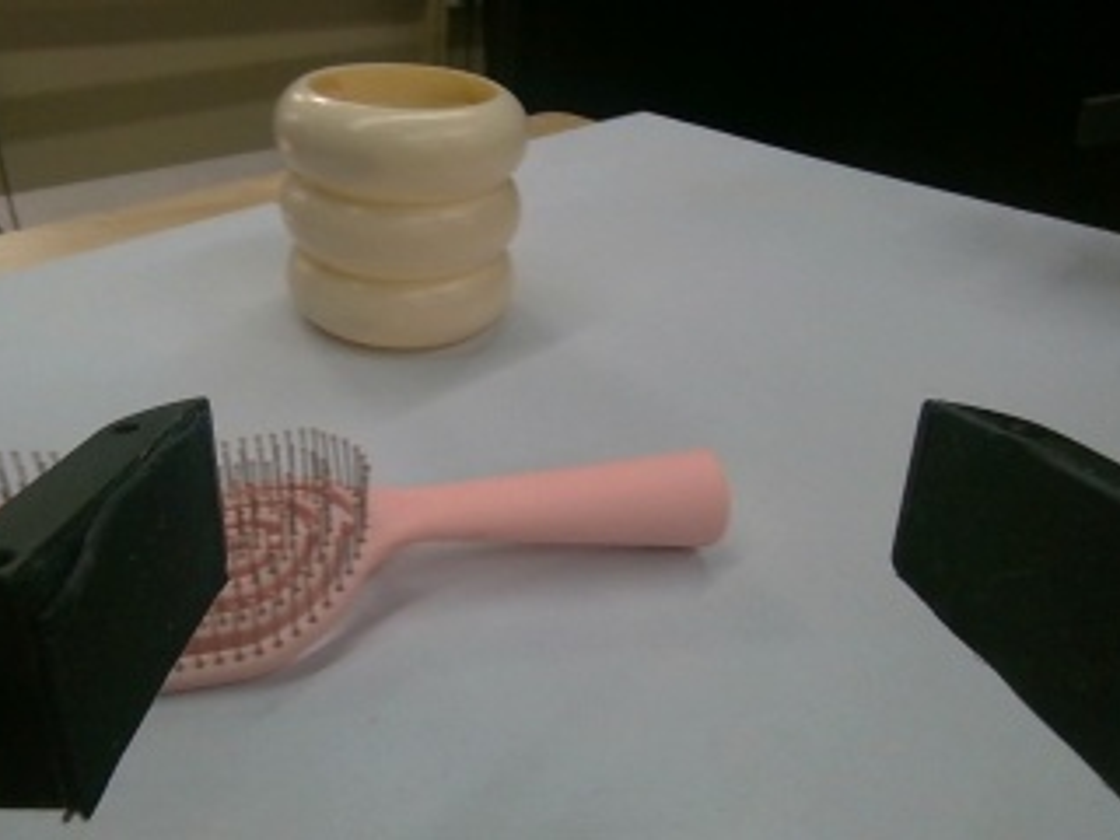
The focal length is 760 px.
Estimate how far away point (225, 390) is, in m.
0.300
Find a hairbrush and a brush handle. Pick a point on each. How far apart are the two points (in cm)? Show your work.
Hairbrush: pixel (316, 526), depth ≈ 21.1 cm
Brush handle: pixel (652, 498), depth ≈ 22.5 cm
Difference in the image plane ≈ 9.7 cm
Depth difference = 22.5 - 21.1 = 1.4 cm
Straight-line distance = sqrt(difference in the image plane^2 + depth difference^2) = sqrt(9.7^2 + 1.4^2) = 9.8 cm
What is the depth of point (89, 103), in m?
1.382
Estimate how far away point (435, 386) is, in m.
0.310
